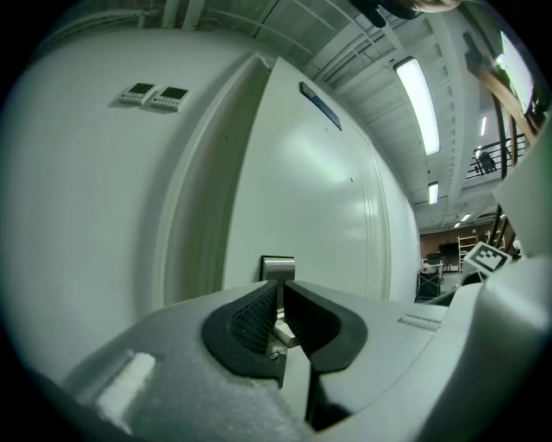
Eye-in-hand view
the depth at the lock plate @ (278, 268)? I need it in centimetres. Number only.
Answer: 20.7
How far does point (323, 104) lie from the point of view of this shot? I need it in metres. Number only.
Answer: 0.472
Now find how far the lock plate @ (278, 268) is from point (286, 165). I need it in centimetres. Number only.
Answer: 20.8
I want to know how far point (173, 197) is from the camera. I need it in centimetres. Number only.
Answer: 19.0
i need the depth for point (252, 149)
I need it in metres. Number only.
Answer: 0.222
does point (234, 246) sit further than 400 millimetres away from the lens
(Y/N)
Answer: N
